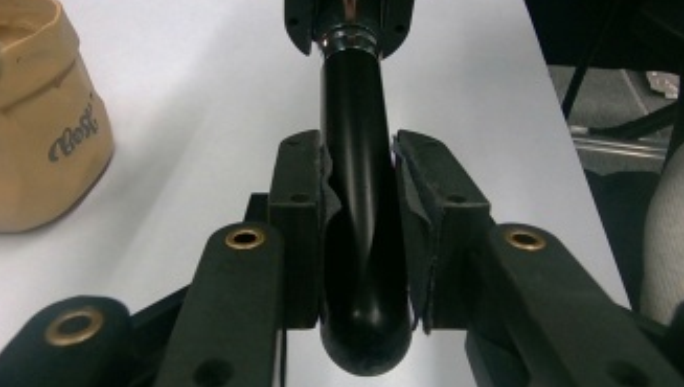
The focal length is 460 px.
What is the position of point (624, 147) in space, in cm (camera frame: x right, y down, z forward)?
(79.8, -13.1, 130.6)

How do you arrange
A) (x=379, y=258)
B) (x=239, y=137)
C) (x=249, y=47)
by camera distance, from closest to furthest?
(x=379, y=258), (x=239, y=137), (x=249, y=47)

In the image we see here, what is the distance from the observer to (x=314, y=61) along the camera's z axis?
314mm

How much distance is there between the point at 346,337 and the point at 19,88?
16.0 centimetres

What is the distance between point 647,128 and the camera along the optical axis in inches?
50.80

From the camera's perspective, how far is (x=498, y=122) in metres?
0.267

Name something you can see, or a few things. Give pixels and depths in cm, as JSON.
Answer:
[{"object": "makeup brush", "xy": [358, 197], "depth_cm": 10.0}]

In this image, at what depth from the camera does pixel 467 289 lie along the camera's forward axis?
0.082 meters

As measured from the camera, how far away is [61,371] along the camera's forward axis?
0.052 metres

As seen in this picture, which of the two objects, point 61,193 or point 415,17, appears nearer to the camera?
point 61,193

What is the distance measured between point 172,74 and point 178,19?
0.087 m

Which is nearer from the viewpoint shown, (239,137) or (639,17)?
(239,137)

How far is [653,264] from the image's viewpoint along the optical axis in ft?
0.791

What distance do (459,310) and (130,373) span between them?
0.056 metres

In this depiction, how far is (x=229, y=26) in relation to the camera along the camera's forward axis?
0.354m

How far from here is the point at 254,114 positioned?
10.60 inches

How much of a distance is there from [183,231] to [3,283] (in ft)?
0.242

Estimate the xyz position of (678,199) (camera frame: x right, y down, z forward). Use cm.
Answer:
(19.1, 0.4, 26.3)
